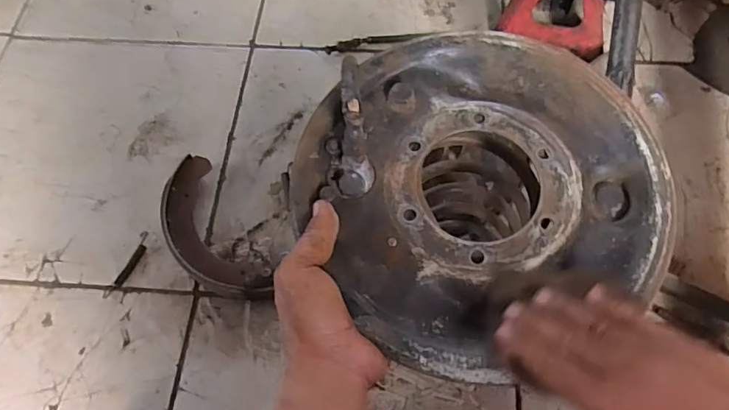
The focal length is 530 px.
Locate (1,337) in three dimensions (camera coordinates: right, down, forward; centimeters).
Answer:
(-45.1, 16.4, 68.3)

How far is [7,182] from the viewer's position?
0.771 metres

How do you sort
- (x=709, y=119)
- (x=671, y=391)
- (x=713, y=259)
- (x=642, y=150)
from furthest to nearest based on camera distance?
(x=709, y=119), (x=713, y=259), (x=642, y=150), (x=671, y=391)

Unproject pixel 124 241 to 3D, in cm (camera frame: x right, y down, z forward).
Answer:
(-31.4, 4.8, 71.0)

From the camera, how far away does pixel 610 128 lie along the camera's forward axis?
0.397m

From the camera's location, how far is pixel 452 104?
0.417 m

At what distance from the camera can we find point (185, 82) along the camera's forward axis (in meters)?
0.814

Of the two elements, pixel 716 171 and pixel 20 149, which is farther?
pixel 20 149

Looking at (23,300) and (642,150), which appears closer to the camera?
(642,150)

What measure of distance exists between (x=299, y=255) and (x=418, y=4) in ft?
2.112

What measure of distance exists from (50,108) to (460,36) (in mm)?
678

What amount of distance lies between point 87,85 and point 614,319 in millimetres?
807

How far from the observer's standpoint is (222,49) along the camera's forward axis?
834 mm

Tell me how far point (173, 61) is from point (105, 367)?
1.482ft

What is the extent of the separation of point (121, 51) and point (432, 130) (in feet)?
2.087

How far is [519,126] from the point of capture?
0.404 m

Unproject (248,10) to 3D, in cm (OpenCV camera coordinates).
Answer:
(-19.1, -32.0, 86.7)

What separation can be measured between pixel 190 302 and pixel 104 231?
15.6 centimetres

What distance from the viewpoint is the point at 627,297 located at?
1.089ft

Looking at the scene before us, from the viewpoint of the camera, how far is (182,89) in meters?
0.811

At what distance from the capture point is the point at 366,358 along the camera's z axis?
33.4 cm

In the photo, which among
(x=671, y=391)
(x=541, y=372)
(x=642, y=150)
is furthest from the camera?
(x=642, y=150)
